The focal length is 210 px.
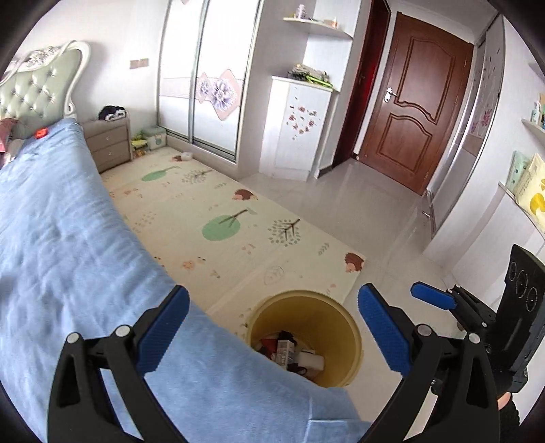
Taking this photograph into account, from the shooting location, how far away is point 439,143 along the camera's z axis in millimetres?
1569

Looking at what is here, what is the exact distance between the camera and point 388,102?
67.45 inches

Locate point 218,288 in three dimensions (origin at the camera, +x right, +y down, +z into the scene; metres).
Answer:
(-0.215, 0.233, 0.775)

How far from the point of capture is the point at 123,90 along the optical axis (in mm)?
1227

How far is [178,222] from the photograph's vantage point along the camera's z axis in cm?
100.1

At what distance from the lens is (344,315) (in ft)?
1.605

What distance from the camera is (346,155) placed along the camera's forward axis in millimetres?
2175

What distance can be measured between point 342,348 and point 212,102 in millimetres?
1579

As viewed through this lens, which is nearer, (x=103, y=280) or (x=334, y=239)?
(x=103, y=280)

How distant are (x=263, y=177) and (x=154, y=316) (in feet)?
4.913

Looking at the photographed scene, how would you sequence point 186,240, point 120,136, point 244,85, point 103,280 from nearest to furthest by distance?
1. point 103,280
2. point 186,240
3. point 244,85
4. point 120,136

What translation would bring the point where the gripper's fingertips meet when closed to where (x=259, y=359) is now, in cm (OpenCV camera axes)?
(-1.4, 8.8, 3.9)

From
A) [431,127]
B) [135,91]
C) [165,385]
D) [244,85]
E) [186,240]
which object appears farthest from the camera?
[431,127]

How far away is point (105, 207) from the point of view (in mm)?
288

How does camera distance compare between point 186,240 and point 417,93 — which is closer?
point 186,240

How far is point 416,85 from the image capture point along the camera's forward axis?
1.413 m

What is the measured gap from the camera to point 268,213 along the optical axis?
3.887 ft

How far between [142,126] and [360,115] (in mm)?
2332

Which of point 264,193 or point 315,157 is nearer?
point 264,193

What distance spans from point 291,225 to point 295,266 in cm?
28.7

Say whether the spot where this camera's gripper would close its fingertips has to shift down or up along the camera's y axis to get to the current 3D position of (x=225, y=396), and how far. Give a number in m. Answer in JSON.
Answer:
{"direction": "down", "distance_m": 0.104}

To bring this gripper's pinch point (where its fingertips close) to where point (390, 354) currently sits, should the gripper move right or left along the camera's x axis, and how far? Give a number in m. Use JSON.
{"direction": "right", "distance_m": 0.051}

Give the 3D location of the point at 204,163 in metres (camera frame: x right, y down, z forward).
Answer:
(-0.546, -0.509, 1.531)

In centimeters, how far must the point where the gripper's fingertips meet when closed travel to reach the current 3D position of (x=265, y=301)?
38.3

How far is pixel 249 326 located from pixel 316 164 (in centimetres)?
138.5

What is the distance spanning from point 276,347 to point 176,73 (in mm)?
2016

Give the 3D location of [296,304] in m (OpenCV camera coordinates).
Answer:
(0.061, 0.211, 0.555)
